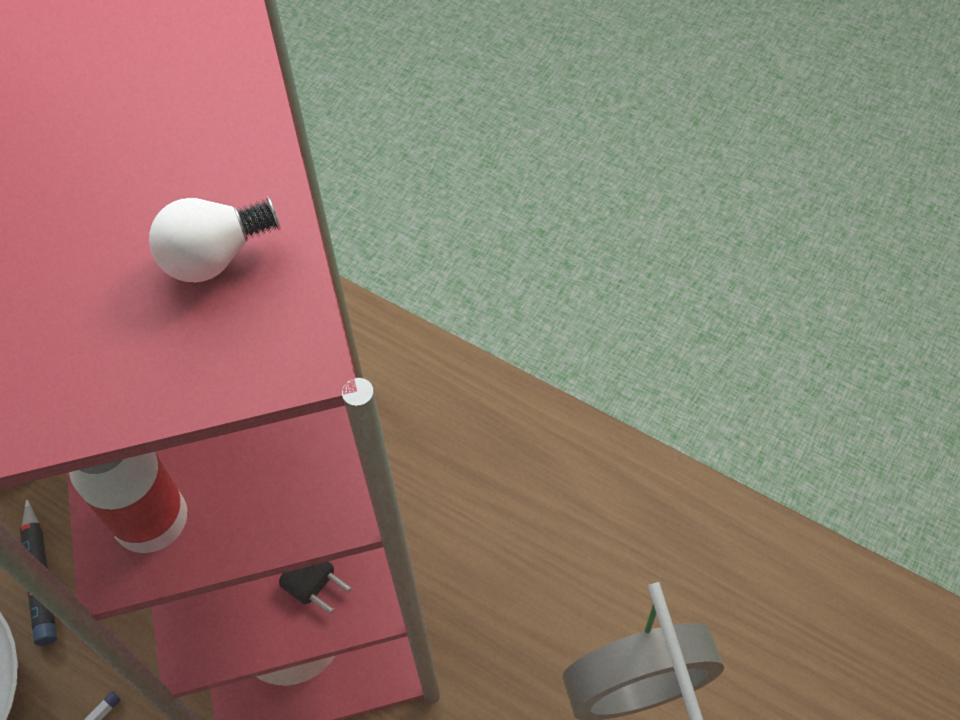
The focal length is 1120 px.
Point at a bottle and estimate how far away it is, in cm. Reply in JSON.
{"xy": [134, 501], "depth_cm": 57.4}
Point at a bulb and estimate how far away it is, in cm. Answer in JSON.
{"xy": [205, 235], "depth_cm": 48.7}
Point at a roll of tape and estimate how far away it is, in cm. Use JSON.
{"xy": [636, 666], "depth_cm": 65.2}
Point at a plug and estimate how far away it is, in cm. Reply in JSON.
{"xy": [311, 583], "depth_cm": 76.9}
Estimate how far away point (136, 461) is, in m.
0.564
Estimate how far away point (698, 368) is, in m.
1.872
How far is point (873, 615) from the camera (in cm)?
94.7
